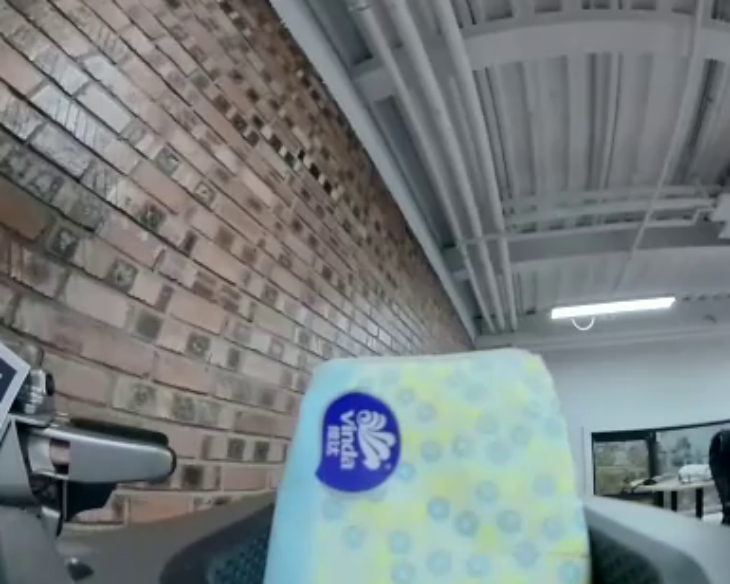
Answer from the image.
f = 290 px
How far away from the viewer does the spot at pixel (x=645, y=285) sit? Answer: Estimated at 2.13 m.
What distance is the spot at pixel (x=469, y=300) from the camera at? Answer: Depth: 3.20 m.
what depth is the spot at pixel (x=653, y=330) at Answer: 2.16 m or so.
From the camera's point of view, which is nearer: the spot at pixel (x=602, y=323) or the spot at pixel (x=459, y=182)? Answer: Should be the spot at pixel (x=459, y=182).
